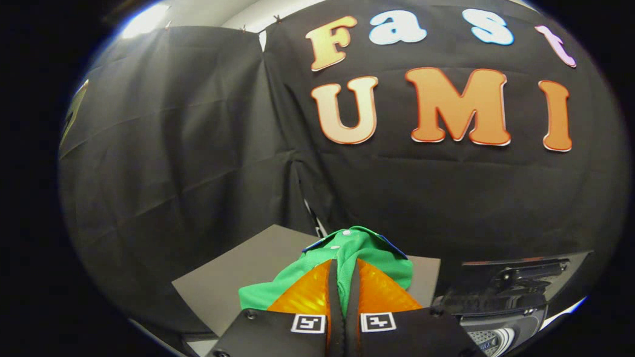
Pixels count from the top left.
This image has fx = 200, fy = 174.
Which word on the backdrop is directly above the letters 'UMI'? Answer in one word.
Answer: Fast
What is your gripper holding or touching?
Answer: A green cloth garment
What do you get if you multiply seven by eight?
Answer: Seven multiplied by eight is fifty-six.
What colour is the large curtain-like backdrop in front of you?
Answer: The backdrop is black.
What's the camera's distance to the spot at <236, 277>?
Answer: Maybe 27.7 centimeters.
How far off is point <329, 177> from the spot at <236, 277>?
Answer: Approximately 83.0 centimeters.
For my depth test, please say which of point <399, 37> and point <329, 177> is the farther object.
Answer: Farther: point <329, 177>
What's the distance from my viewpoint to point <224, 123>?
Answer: Estimated at 82.5 centimeters.
